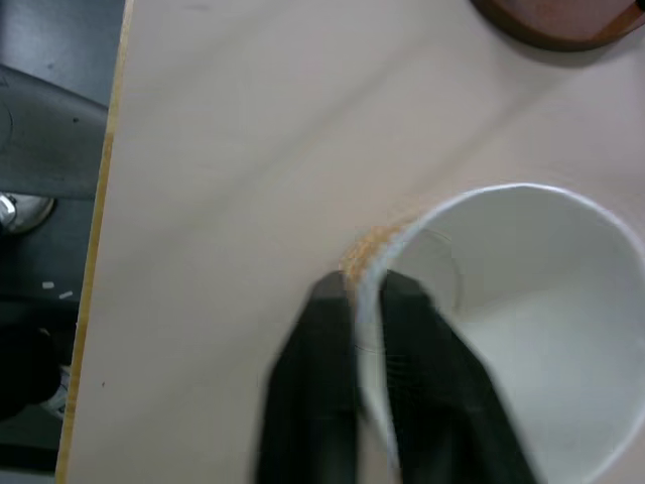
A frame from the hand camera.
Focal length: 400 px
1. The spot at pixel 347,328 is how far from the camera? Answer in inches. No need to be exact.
About 3 inches.
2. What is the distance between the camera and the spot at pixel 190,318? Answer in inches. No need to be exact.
About 7 inches.
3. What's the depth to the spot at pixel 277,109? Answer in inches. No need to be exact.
About 7 inches.
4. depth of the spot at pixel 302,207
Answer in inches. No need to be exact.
About 7 inches.
